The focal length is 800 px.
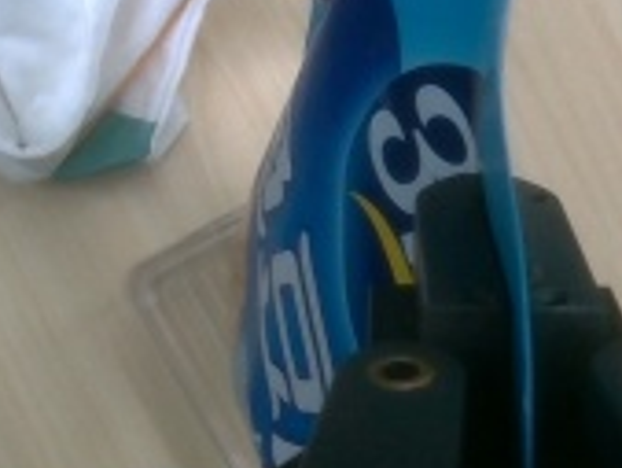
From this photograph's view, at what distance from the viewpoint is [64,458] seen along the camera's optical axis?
39.6 cm

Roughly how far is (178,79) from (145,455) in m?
0.179

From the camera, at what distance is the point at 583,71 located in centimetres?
44.2

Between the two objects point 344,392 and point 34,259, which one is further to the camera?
point 34,259

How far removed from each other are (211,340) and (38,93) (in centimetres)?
14.1

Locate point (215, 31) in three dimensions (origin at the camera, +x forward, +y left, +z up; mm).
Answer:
(415, 48, 105)

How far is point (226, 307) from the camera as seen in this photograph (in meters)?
0.409

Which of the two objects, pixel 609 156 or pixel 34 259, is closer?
pixel 34 259

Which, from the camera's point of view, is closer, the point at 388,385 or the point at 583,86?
the point at 388,385

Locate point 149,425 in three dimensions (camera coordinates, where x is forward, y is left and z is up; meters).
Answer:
(0.402, 0.076, -0.091)

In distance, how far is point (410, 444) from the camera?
63 millimetres

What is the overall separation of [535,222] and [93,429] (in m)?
0.343

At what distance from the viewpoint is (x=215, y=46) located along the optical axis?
0.415 m

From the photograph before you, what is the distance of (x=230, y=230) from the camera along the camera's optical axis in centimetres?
41.2

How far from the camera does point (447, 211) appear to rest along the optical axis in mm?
97

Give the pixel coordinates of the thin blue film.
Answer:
[491,20]

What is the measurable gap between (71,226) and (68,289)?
3.0 centimetres

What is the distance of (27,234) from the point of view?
39.9cm
